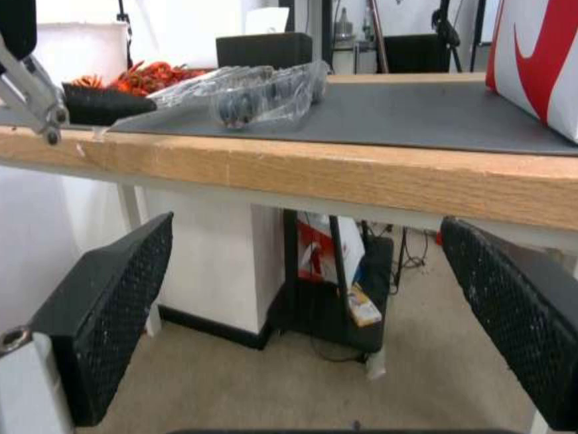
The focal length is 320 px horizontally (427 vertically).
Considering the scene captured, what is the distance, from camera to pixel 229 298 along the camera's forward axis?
120.5cm

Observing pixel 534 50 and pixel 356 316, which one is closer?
pixel 534 50

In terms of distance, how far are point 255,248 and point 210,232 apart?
6.75 inches

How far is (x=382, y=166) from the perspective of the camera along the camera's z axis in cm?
19.6

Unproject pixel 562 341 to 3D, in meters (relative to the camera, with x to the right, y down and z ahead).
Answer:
(0.060, 0.020, 0.072)

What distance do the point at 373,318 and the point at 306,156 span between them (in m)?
1.06

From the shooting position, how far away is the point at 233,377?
1115 millimetres

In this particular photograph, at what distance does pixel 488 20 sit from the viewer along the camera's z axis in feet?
6.98

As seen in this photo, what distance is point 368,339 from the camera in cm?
113.7

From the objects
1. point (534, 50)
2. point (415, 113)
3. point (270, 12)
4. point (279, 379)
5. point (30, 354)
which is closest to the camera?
point (30, 354)

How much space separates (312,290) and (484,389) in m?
0.63

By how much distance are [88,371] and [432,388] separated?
118.9cm

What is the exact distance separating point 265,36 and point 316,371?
0.83 metres

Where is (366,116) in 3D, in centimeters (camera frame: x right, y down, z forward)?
(7.3, -7.1, 30.5)

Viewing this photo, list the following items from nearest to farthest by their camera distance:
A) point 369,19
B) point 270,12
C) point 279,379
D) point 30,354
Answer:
point 30,354
point 270,12
point 279,379
point 369,19

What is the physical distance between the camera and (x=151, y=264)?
0.10 m

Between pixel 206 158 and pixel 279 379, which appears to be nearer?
pixel 206 158

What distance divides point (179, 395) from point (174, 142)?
38.77 inches

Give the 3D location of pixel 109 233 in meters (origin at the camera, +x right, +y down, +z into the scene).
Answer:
(-0.791, 0.056, 1.383)

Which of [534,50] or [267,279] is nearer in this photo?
[534,50]

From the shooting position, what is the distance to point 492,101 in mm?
356

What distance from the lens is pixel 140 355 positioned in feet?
3.96

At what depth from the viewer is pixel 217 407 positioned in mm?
1028
